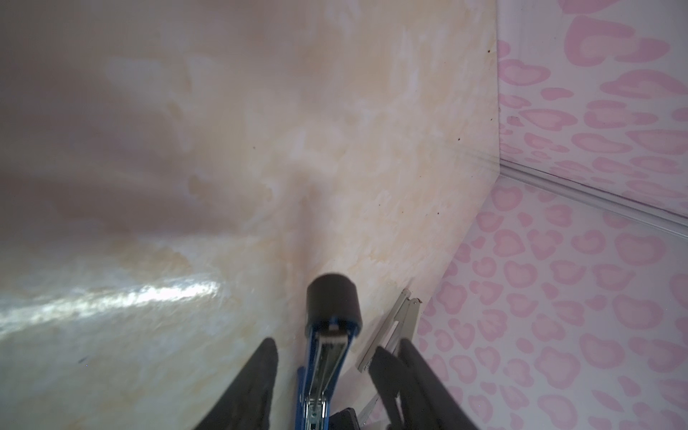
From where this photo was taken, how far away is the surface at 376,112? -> 14.4 centimeters
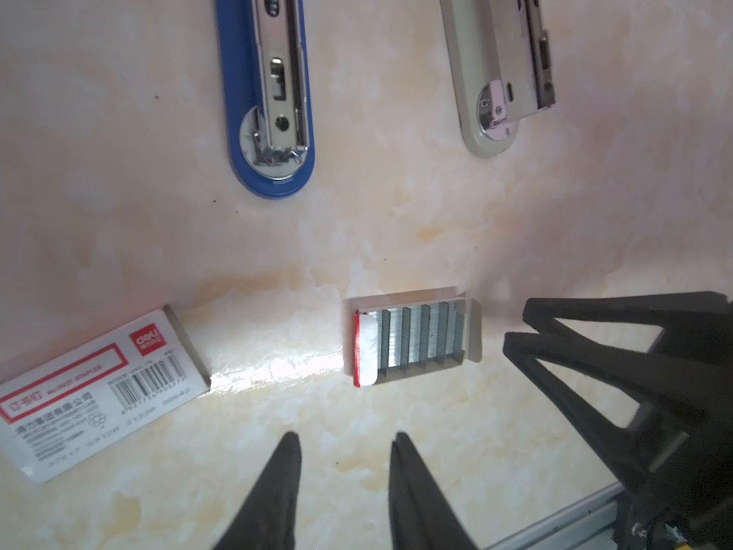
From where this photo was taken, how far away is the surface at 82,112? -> 10.6 centimeters
